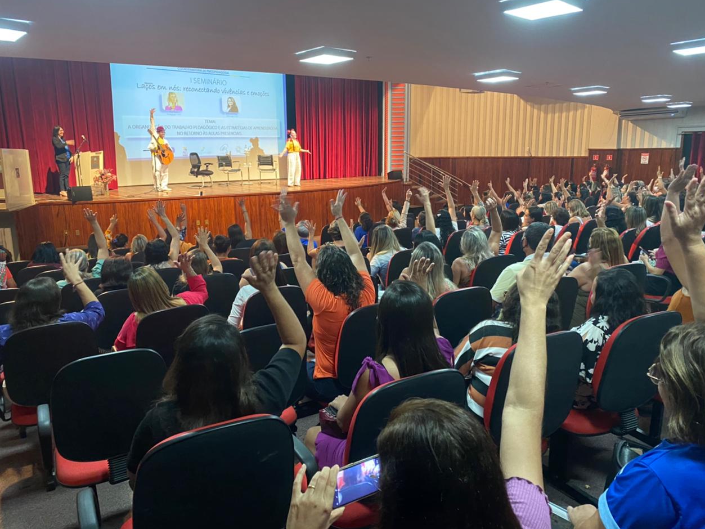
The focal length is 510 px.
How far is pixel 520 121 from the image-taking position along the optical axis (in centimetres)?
1674

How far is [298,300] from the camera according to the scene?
335 cm

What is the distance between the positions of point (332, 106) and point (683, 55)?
34.9 feet

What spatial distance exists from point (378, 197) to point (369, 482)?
39.4ft

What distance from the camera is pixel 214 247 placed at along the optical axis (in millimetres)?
5484

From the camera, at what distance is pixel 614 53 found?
5714mm

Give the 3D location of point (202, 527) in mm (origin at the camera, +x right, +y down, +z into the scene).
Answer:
(-424, 742, 1435)

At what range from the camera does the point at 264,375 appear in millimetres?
1737

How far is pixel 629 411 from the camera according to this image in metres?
2.44

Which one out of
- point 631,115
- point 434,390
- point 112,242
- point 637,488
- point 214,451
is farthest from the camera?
point 631,115

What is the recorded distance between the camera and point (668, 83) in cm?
838

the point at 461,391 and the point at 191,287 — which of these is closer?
the point at 461,391

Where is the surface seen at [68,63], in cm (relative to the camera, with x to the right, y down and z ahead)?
(-617, -437, 1103)

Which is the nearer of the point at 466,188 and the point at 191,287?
the point at 191,287

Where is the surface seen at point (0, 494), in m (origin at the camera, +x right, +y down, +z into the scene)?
(-1.78, 1.17, 2.57)

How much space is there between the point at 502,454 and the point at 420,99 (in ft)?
53.3

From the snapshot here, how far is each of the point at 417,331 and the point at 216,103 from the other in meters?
12.1

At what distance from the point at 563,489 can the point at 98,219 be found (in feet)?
27.9

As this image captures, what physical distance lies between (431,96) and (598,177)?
18.8 feet

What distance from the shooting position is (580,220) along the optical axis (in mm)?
6261

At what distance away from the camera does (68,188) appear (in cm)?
912

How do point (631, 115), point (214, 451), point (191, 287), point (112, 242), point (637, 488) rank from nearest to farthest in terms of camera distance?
point (637, 488)
point (214, 451)
point (191, 287)
point (112, 242)
point (631, 115)

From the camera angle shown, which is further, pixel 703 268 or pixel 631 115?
pixel 631 115
